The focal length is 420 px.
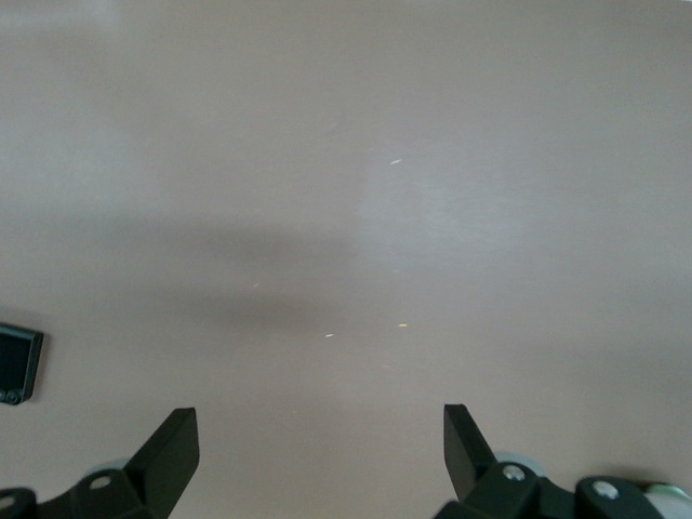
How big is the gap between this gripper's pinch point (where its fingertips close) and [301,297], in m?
0.304

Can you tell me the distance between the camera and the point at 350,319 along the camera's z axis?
0.467 meters

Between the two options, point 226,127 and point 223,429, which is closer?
point 226,127

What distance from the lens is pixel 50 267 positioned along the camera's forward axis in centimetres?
46.0

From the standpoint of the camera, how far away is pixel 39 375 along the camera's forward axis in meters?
0.471

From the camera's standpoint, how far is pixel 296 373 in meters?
0.472

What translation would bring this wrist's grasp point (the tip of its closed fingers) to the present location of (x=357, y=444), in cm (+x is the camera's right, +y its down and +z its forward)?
(2.1, 15.1, 31.5)

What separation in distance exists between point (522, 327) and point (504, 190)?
0.503ft

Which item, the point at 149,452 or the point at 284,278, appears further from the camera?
the point at 284,278

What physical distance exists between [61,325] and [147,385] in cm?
11.7

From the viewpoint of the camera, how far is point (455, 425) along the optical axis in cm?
13.1

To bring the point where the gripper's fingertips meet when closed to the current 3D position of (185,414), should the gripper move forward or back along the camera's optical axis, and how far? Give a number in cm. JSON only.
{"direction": "back", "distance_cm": 2.1}

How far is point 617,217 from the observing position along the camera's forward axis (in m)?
0.457

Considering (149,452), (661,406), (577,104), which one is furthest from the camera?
(661,406)

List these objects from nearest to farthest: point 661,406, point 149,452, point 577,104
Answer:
point 149,452
point 577,104
point 661,406

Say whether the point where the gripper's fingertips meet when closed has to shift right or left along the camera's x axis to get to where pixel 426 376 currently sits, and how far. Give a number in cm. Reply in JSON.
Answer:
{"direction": "right", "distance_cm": 9.9}

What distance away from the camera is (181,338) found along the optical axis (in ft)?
1.536

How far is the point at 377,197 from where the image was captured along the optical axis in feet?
1.493

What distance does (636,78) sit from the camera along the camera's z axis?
44.3 cm

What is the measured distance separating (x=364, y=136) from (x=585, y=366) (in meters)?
0.358

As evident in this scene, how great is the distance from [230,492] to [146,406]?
0.140 m

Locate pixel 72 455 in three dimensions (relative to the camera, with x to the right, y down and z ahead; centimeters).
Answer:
(-31.9, 22.5, 47.9)

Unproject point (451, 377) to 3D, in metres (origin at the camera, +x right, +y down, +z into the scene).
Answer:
(0.116, 0.132, 0.473)

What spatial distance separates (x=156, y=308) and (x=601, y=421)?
1.715 ft

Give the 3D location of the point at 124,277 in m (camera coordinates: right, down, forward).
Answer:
(-0.248, 0.018, 0.462)

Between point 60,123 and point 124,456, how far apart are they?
38.0 cm

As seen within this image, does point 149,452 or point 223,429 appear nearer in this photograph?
point 149,452
